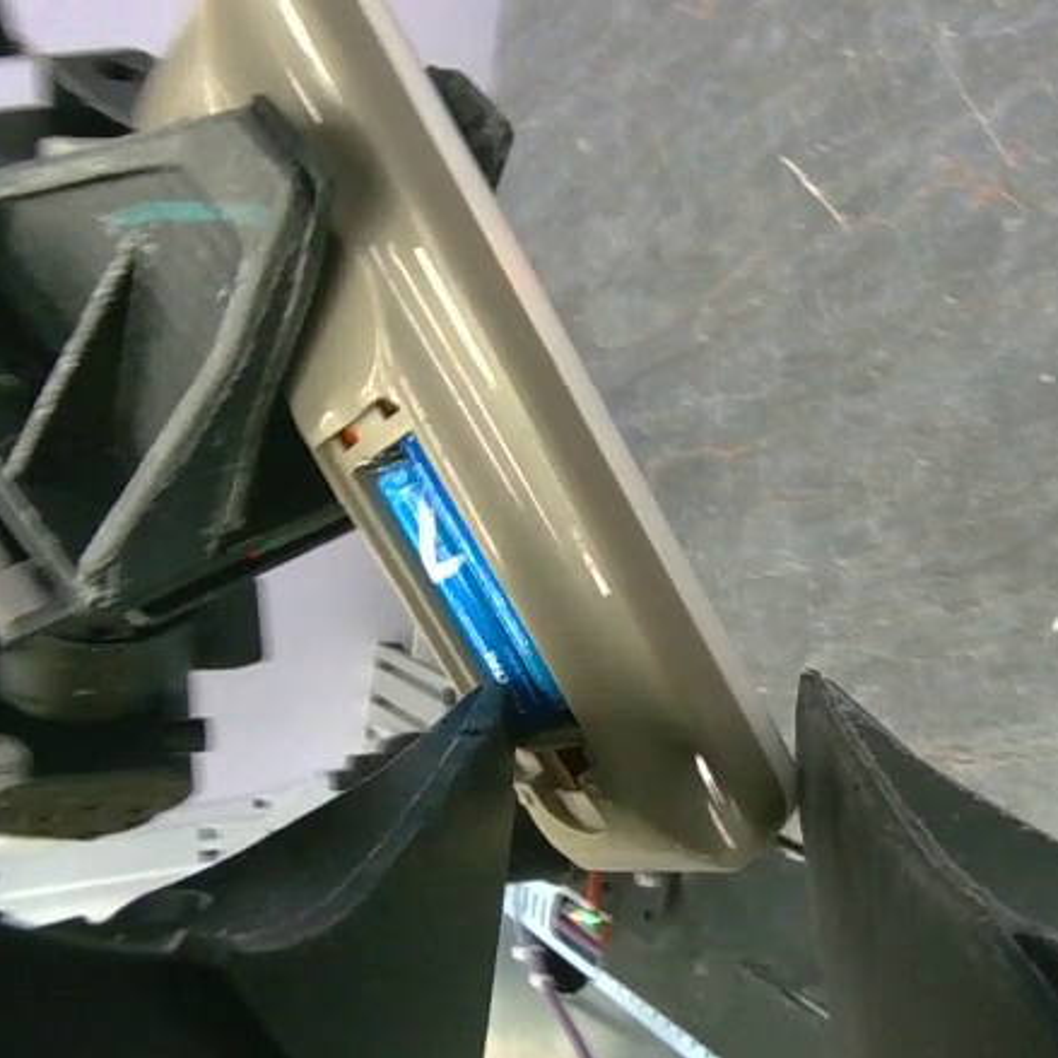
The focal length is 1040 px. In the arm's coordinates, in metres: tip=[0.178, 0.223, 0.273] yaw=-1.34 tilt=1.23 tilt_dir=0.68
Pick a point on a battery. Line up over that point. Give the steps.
Battery: pixel (432, 524)
Where the gripper would land: (655, 701)
Offset right in the picture ≈ -0.008 m
Offset up in the picture ≈ 0.023 m
Picture right, in the arm's axes = (cos(yaw), sin(yaw)) = (cos(-1.34), sin(-1.34)) = (0.229, -0.973)
Picture up, in the arm's axes = (-sin(yaw), cos(yaw)) = (0.973, 0.229)
Move = offset right × picture right + offset up × picture up = -0.008 × (0.229, -0.973) + 0.023 × (0.973, 0.229) = (0.021, 0.013) m
New position = tip + move = (0.178, 0.223) + (0.021, 0.013) = (0.199, 0.236) m
Distance to move = √(0.021² + 0.013²) = 0.025 m
Lined up before moving (within 0.02 m)? 0.025 ≥ 0.02, so no
